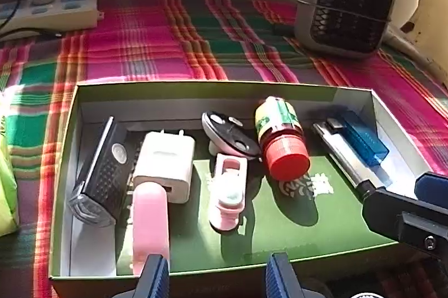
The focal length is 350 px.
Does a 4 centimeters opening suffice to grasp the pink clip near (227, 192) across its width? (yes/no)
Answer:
yes
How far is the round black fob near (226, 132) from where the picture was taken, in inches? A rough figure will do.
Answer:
9 inches
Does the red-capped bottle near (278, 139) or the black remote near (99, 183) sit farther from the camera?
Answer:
the red-capped bottle
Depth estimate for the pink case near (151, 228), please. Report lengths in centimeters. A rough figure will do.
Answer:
17 centimeters
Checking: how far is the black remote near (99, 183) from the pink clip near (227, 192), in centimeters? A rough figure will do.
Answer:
7 centimeters
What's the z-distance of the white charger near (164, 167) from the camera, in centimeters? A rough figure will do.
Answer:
20 centimeters
